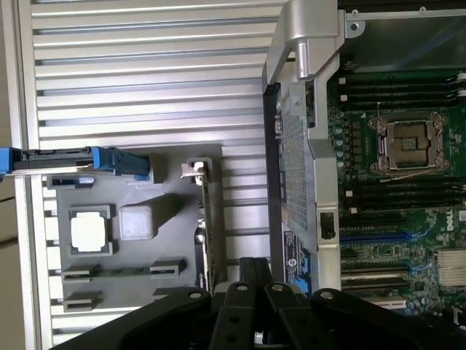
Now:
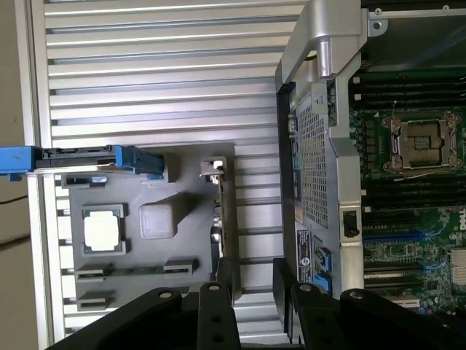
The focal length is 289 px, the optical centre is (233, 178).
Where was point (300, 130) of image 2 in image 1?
[285, 131]
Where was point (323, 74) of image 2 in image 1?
[301, 75]
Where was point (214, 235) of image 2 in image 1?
[198, 236]
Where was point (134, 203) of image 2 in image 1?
[121, 203]
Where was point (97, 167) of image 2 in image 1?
[76, 168]
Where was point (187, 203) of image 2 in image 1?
[174, 203]
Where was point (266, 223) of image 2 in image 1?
[254, 224]
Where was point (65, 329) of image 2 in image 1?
[53, 330]
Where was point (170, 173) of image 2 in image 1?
[155, 174]
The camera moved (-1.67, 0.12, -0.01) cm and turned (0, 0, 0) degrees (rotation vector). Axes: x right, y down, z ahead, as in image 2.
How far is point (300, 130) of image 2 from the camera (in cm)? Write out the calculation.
Same point in image 1: (285, 131)
Lens distortion: small
With the camera's turn undone = (285, 131) rotated by (0, 0, 0) degrees = (285, 131)
Parallax in x = 285 − 300 = -15 px
Pixels from centre = 285 − 233 = 52 px
Depth = (focal length × move right − pixels from centre × move ahead) / parallax = (289 × (-1.67) − 52 × (-0.01)) / (-15) = (-482.63 − (-0.52)) / (-15) = -482.11 / (-15) = 32.1 cm
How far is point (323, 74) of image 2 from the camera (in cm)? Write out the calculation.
Same point in image 1: (301, 75)
Lens distortion: small
With the camera's turn undone = (301, 75) rotated by (0, 0, 0) degrees = (301, 75)
Parallax in x = 301 − 323 = -22 px
Pixels from centre = 301 − 233 = 68 px
Depth = (focal length × move right − pixels from centre × move ahead) / parallax = (289 × (-1.67) − 68 × (-0.01)) / (-22) = (-482.63 − (-0.68)) / (-22) = -481.95 / (-22) = 21.9 cm
